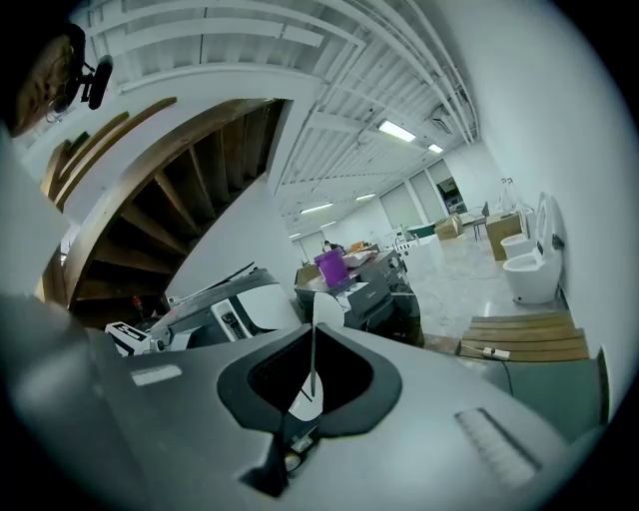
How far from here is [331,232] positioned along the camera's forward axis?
5.52 m

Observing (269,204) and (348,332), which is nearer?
(348,332)

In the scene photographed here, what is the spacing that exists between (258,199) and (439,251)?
3.78m

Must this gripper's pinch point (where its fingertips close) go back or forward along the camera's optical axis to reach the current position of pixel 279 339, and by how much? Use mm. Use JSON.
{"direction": "back", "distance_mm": 26}

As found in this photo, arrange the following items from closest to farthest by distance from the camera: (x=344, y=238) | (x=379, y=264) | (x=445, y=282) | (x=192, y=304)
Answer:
(x=192, y=304) → (x=379, y=264) → (x=445, y=282) → (x=344, y=238)

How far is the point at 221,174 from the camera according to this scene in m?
1.22

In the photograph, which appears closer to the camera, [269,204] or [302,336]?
[302,336]

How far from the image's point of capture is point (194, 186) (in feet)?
3.22

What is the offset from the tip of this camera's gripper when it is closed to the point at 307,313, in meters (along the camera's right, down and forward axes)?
(-0.080, 0.416, 0.973)

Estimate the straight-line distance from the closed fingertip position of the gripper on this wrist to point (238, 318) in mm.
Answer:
584

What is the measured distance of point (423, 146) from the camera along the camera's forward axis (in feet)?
9.37

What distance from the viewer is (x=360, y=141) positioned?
196.2 centimetres

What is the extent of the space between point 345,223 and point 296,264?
3.76 m

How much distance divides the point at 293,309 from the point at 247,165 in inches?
71.37

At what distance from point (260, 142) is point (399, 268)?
180.9 cm

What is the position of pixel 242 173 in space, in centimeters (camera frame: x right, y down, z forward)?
(-90.4, -92.8, 155.7)

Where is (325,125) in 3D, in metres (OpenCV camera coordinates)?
(0.091, -1.545, 1.525)

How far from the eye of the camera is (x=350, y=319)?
0.67 m

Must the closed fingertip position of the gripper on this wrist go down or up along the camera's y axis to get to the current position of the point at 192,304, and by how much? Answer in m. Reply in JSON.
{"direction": "down", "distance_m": 0.165}

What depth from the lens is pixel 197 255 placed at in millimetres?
1508

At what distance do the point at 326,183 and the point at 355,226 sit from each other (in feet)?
7.50

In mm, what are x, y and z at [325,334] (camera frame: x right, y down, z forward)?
(5, 55, 92)

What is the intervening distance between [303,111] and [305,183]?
78.21 inches

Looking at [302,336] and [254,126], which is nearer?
[302,336]

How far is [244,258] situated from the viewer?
1.78 m

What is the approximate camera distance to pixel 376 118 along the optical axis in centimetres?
165.5

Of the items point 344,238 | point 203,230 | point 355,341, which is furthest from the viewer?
point 344,238
